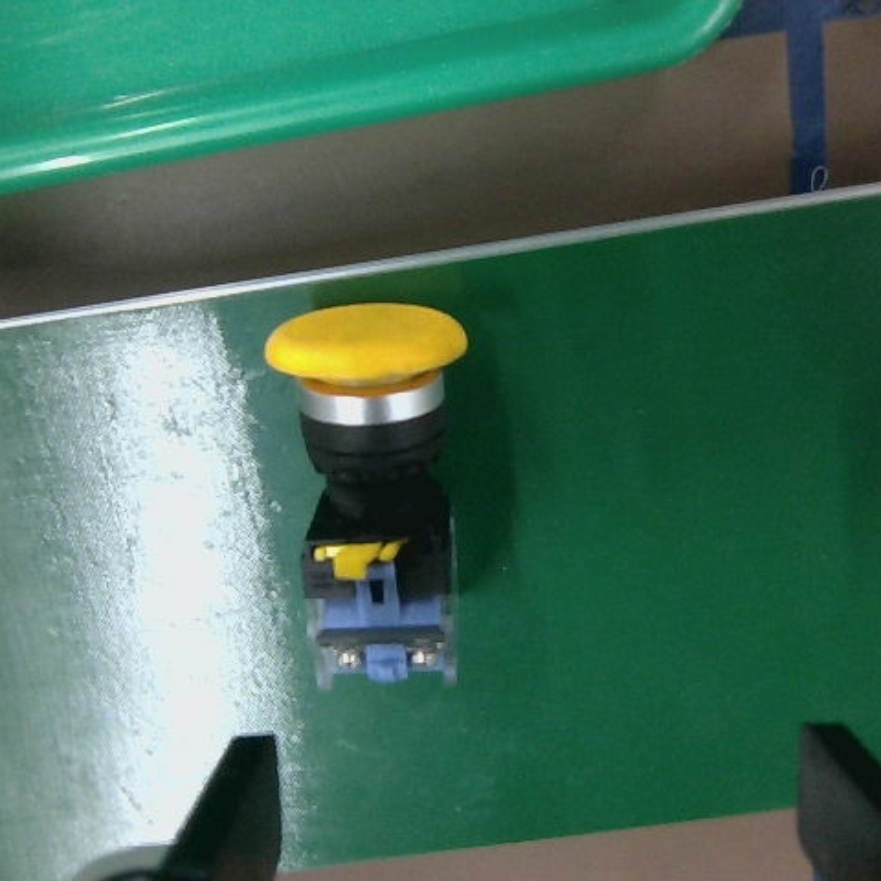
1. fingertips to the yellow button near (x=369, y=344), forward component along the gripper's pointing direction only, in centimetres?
The yellow button near (x=369, y=344) is 1.0 centimetres ahead.
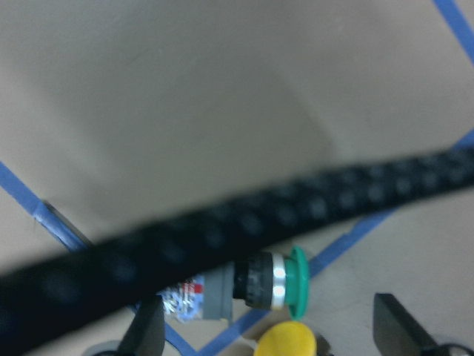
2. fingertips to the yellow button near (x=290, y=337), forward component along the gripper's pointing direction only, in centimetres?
The yellow button near (x=290, y=337) is 4.3 centimetres ahead.
